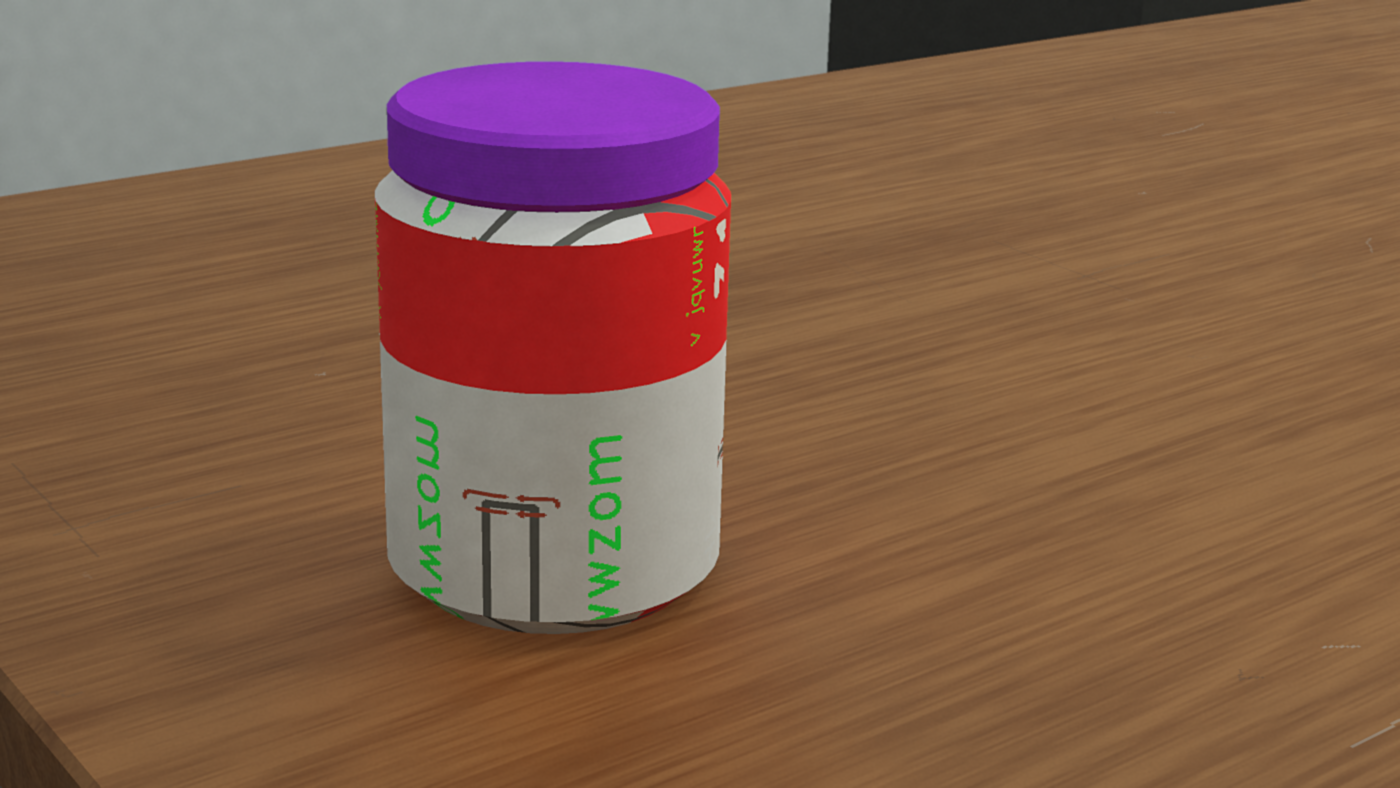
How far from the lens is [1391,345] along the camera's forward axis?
1.936 ft

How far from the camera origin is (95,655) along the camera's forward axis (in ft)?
1.31

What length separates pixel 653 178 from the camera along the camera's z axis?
38.2cm

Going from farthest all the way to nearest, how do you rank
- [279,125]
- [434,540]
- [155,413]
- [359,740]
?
[279,125]
[155,413]
[434,540]
[359,740]

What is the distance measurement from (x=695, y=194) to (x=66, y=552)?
0.540 feet

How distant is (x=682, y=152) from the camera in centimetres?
38.6

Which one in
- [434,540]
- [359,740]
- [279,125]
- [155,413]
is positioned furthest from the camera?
[279,125]

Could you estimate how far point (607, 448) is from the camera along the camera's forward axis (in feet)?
1.29

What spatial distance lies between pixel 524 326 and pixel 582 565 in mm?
52

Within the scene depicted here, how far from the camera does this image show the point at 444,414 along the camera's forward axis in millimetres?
395

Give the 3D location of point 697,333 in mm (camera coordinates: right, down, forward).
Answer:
(-1, -12, 400)

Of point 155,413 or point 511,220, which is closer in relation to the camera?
point 511,220

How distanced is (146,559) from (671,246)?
0.14m

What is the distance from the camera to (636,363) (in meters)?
0.39

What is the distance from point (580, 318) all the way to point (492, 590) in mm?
62

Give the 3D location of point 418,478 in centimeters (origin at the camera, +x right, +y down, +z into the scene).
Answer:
(-5.7, 1.7, 40.6)

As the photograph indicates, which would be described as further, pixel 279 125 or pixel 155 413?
pixel 279 125

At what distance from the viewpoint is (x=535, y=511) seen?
0.40m

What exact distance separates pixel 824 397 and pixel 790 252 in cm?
12.7

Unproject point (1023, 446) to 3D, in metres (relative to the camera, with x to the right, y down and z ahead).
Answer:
(0.083, 0.013, 0.512)

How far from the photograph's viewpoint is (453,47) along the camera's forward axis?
367.0 cm

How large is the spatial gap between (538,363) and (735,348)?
0.19 m
